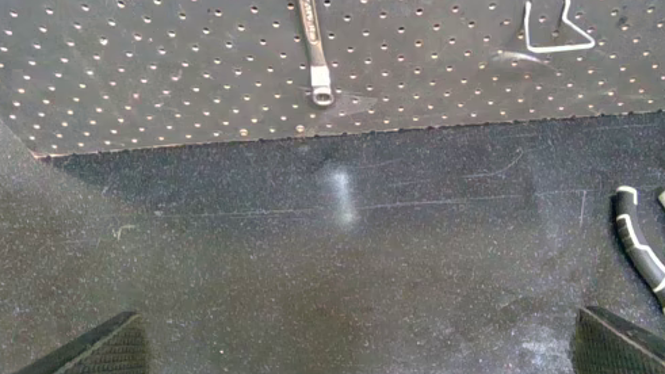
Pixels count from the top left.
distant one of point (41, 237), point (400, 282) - point (41, 237)
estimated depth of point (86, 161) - 0.428 m
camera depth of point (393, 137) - 0.400 m
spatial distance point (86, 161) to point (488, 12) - 0.382 m
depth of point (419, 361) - 0.307 m
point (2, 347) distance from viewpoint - 0.348 m
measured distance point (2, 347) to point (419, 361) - 0.318 m
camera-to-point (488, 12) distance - 0.309 m
